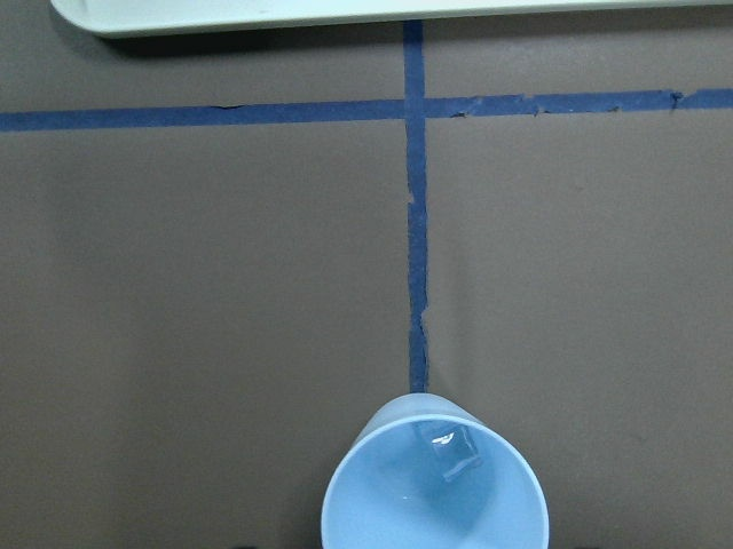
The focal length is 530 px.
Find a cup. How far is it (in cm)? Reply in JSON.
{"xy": [428, 479], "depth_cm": 25.3}
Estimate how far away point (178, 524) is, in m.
0.267
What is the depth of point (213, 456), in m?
0.266
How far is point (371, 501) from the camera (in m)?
0.232
